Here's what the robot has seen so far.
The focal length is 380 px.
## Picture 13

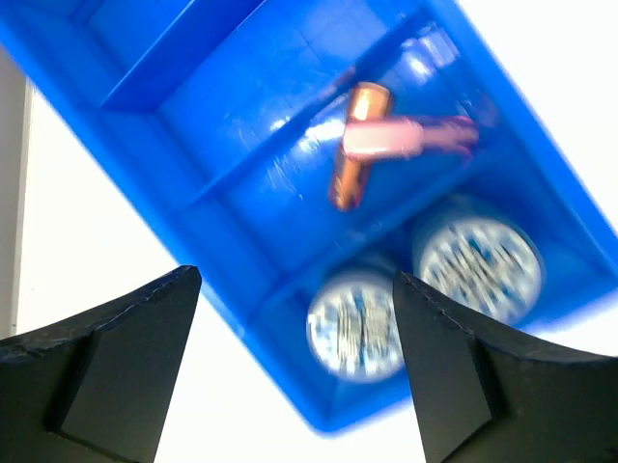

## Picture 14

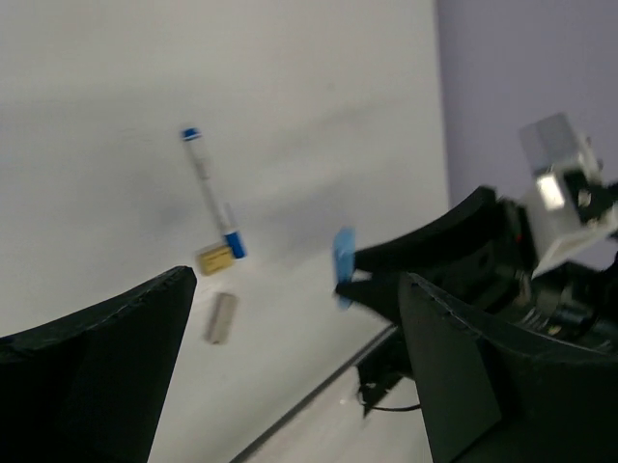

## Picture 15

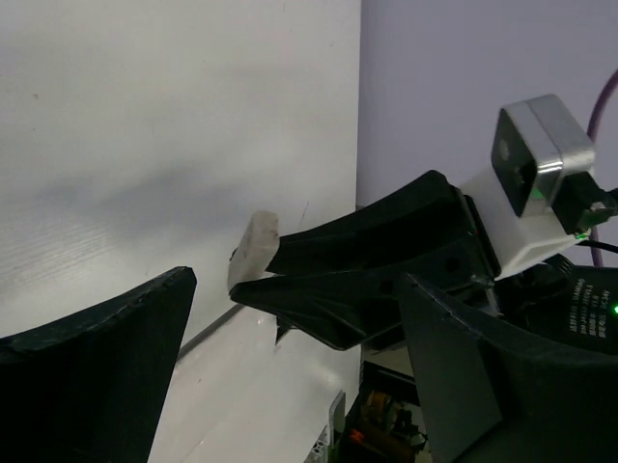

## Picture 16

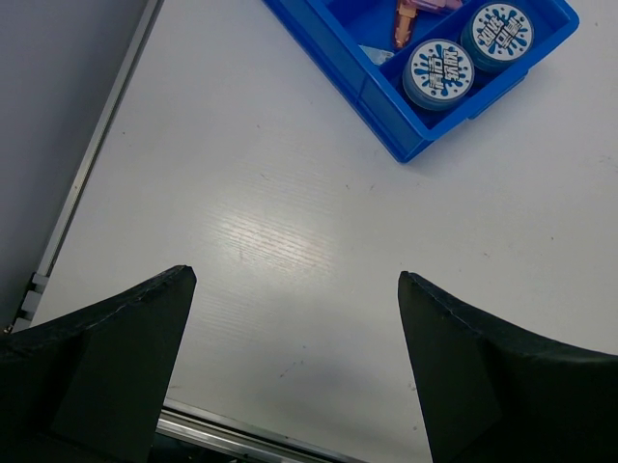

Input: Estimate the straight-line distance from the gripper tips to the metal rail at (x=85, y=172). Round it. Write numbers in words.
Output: thirty-five centimetres
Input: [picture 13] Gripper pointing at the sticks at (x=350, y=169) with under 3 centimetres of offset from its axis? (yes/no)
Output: no
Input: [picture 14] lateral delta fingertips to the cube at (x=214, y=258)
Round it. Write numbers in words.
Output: left nine centimetres
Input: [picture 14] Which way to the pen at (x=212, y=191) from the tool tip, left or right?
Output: left
